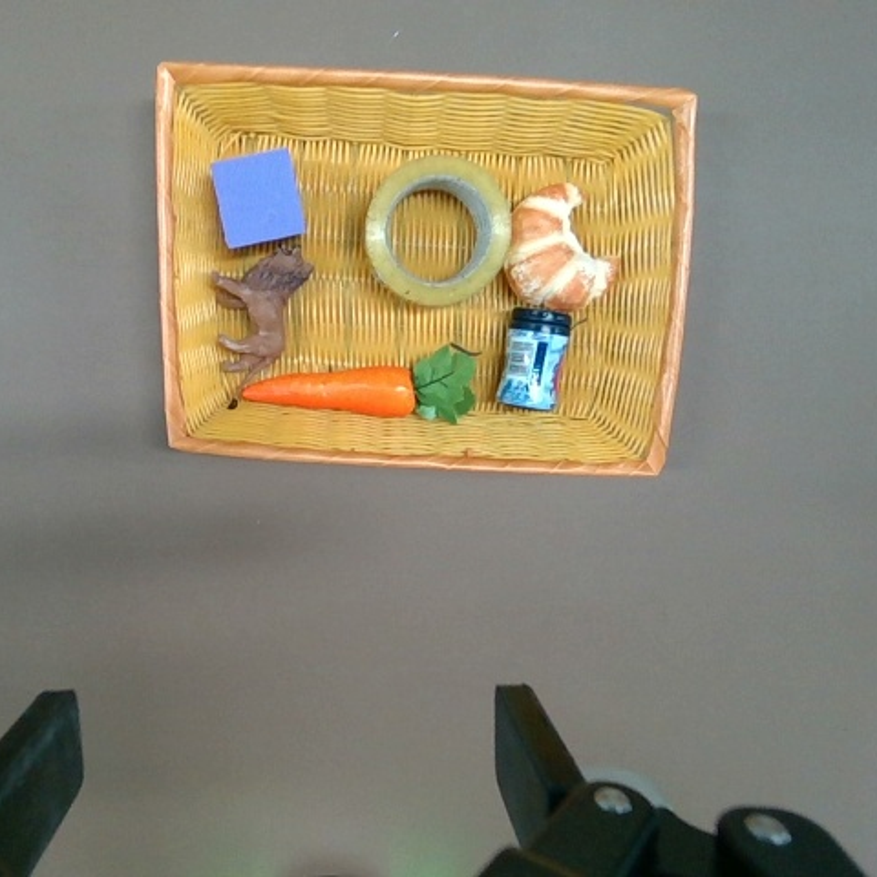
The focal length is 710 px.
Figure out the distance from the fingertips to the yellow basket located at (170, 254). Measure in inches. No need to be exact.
17 in from the fingertips.
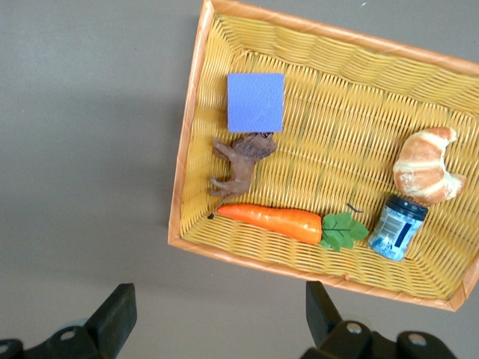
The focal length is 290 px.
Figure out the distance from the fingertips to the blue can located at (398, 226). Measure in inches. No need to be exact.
11 in from the fingertips.
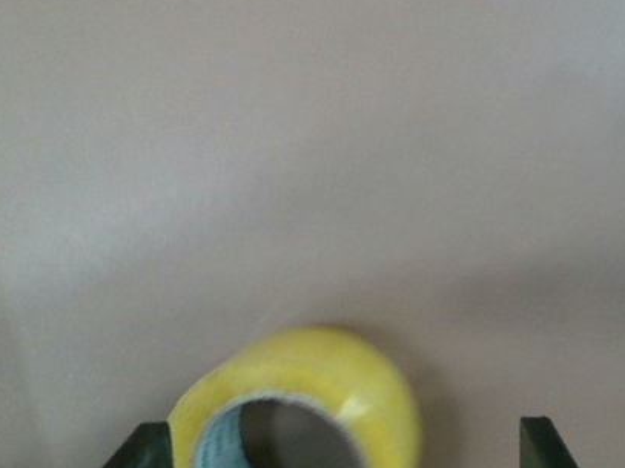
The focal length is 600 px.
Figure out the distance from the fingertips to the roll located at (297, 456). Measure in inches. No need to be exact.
6 in from the fingertips.
